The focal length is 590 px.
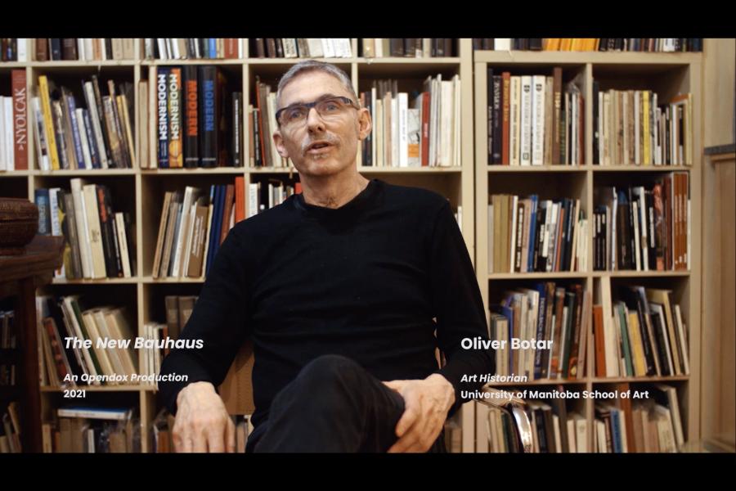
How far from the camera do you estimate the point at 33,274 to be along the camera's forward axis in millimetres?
1390

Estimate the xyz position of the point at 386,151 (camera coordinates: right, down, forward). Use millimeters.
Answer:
(56, -287, 1809)

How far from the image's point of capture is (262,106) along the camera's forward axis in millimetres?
1786

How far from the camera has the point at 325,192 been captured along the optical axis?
1355mm

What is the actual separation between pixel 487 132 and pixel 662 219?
60 centimetres

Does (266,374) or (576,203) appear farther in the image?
(576,203)

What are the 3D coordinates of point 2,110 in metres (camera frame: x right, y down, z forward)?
(-1.08, -0.40, 1.74)

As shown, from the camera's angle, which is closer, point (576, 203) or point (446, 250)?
point (446, 250)

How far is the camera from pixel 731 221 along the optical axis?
1764mm

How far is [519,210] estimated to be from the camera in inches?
72.2

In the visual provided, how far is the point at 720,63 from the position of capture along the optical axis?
5.97ft

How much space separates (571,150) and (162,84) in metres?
1.25

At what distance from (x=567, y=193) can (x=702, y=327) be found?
59 centimetres

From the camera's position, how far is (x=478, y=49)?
1.82 metres

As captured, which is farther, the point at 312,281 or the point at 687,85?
the point at 687,85

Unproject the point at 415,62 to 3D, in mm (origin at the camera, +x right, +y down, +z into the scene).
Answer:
(142, -552, 1785)

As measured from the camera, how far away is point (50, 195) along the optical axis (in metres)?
1.77

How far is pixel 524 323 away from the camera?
1.83 metres

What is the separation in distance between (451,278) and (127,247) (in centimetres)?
106

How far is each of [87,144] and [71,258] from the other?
346 mm

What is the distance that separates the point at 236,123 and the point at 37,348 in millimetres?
823
